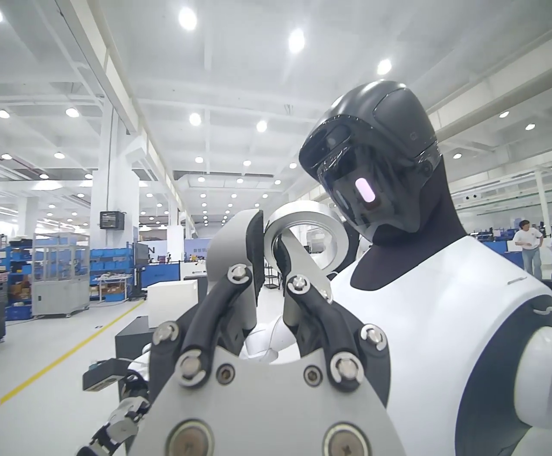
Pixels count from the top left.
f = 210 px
camera-to-point (255, 124) distance (feet): 18.7
point (255, 124) to point (101, 179) dist (feet): 14.5
camera depth of point (82, 178) (feet): 19.9
point (111, 227) camera range (feet): 17.8
measured depth of point (398, 73) (feet): 14.6
point (101, 179) camera range (feet): 17.3
camera-to-point (440, 84) distance (feet): 15.3
point (82, 178) to point (118, 170) straight line (feet): 5.4
